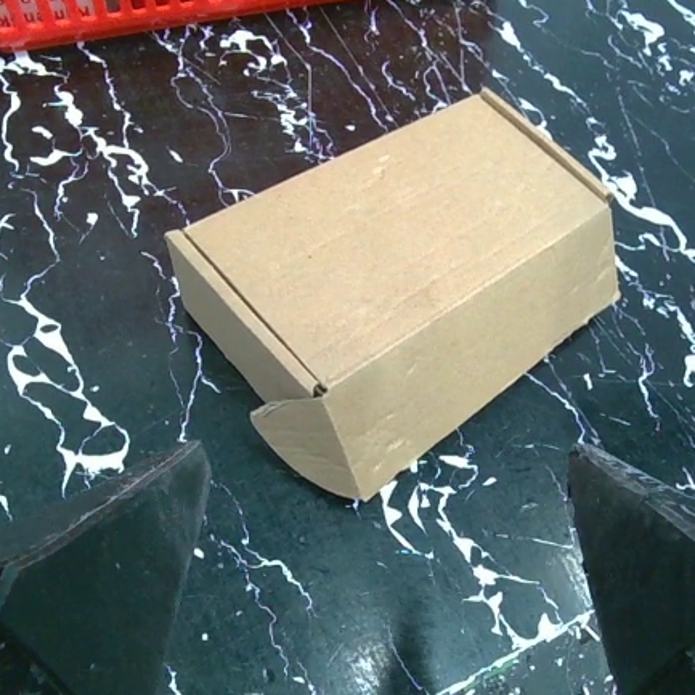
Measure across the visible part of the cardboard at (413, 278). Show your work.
Physical size ≈ 12.6 cm
Edges: (342, 156), (486, 403)
Size in the image = √((486 − 342)² + (403 − 156)²) = 286 px
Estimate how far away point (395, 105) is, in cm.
38.6
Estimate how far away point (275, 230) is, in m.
0.251
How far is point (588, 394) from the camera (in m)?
0.299
